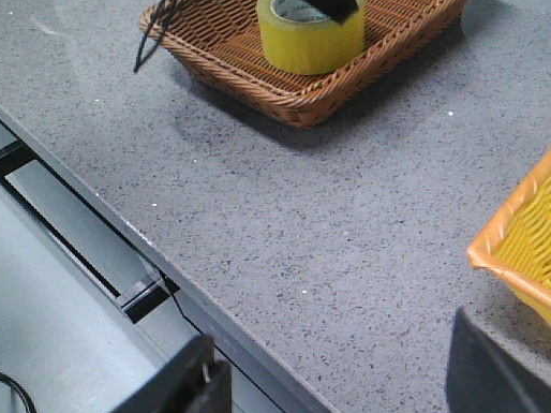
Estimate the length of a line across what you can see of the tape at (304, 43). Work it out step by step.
True size ≈ 10.4 cm
Edge pixels: (261, 28), (365, 28)
Size in pixels = 365 − 261 = 104 px
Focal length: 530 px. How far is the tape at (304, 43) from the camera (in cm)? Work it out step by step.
Distance from the camera = focal length × true size / size in pixels = 530 × 10.4 / 104 = 53.0 cm
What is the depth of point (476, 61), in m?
0.562
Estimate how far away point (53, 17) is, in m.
0.690
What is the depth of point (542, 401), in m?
0.081
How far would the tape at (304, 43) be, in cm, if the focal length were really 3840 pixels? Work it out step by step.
Distance from the camera = focal length × true size / size in pixels = 3840 × 10.4 / 104 = 384.0 cm
